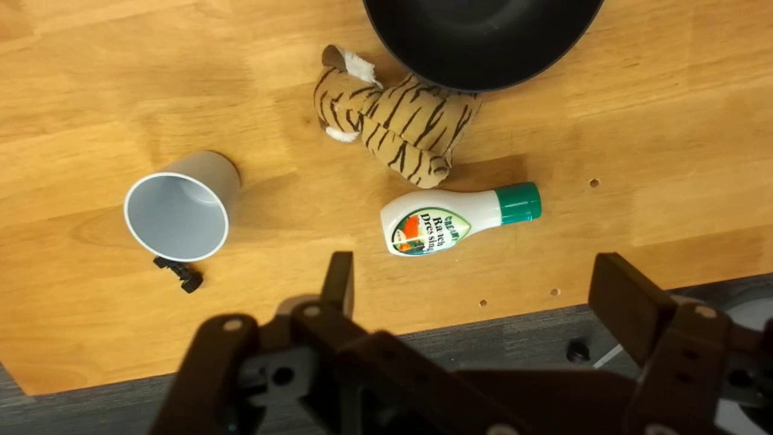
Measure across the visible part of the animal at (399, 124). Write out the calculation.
Real size ≈ 11.8 cm
Opposite edges: (313, 95), (457, 144)
Apparent size = √((457 − 313)² + (144 − 95)²) = 152 px
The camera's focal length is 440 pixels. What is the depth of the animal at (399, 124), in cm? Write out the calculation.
Distance = focal length × real size / apparent size = 440 × 11.8 / 152 = 34.2 cm
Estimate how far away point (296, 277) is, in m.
0.485
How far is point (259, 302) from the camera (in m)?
0.502
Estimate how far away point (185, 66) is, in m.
0.378
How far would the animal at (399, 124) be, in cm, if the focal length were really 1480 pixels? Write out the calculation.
Distance = focal length × real size / apparent size = 1480 × 11.8 / 152 = 114.9 cm
